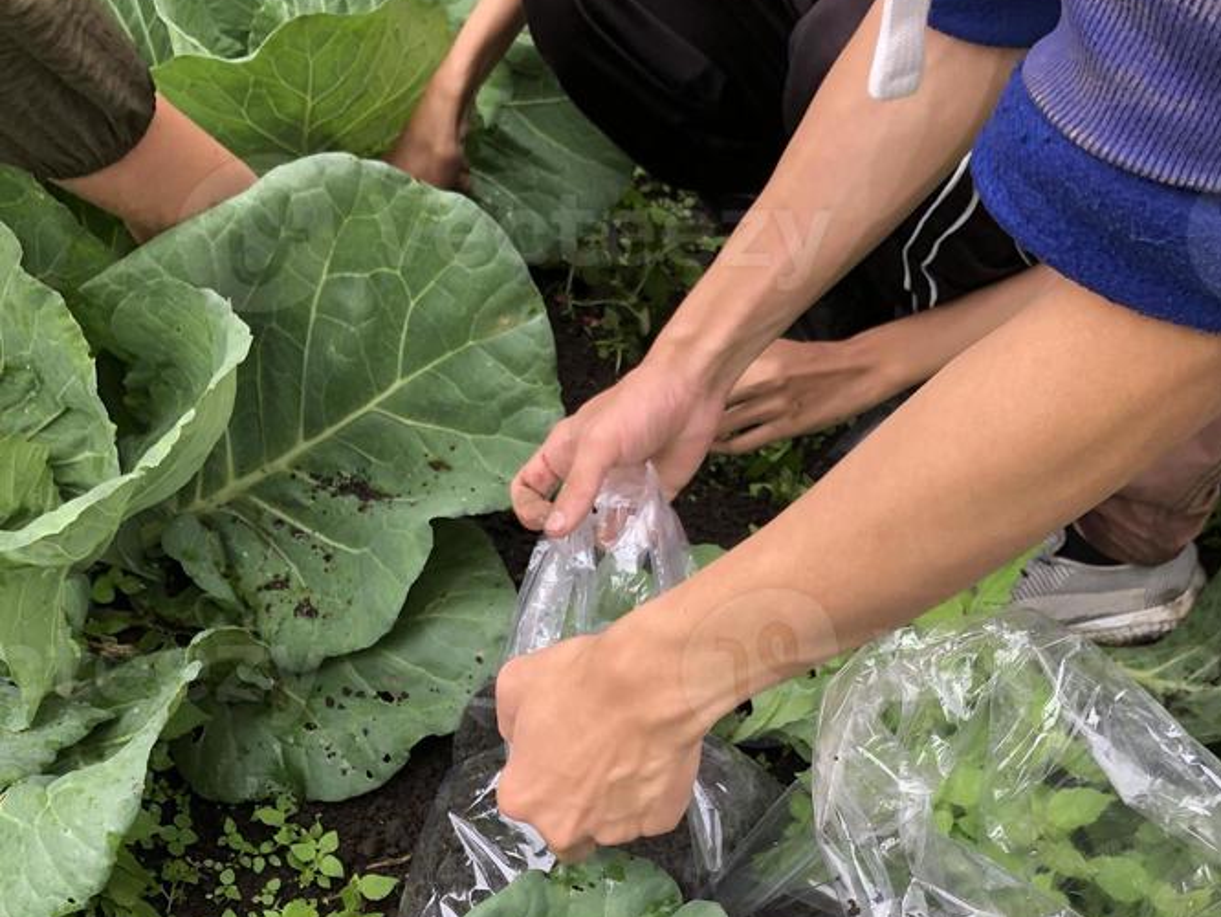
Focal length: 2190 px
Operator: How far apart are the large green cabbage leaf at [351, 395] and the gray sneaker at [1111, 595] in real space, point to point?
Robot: Estimated: 1.7 ft.
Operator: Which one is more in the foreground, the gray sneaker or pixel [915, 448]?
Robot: Pixel [915, 448] is nearer.
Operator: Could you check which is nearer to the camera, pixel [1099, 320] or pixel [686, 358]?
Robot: The closer one is pixel [1099, 320].
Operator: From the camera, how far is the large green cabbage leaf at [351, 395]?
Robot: 4.5 ft from the camera.
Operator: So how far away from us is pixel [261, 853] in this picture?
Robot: Estimated at 4.6 ft.
